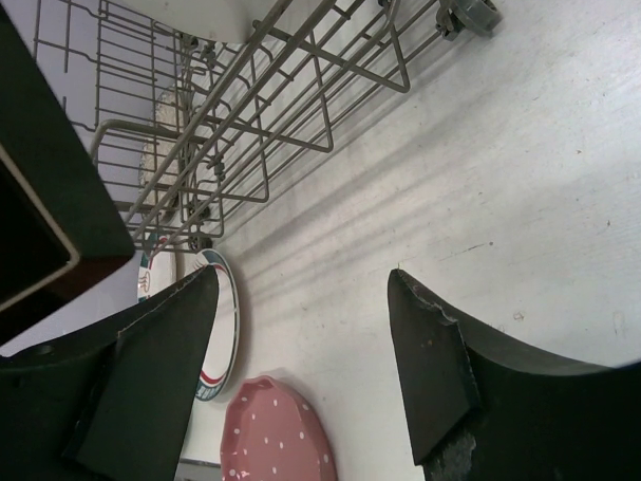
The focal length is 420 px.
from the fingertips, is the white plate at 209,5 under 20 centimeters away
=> Yep.
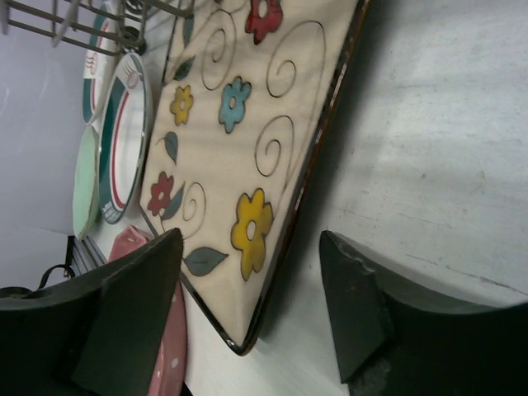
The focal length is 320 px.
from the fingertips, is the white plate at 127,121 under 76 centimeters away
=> Yep.
